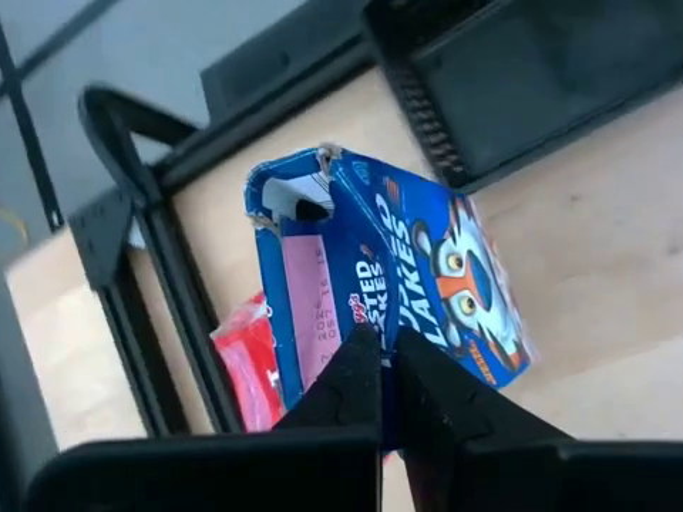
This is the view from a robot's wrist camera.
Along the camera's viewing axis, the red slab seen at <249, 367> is 17.2 centimeters out.
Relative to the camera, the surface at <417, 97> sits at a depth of 24.4 centimeters.
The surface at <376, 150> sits 27.7 centimeters from the camera.
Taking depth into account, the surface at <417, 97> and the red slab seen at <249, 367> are 16.3 centimeters apart.
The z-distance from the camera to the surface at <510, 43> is 24.7 centimeters.
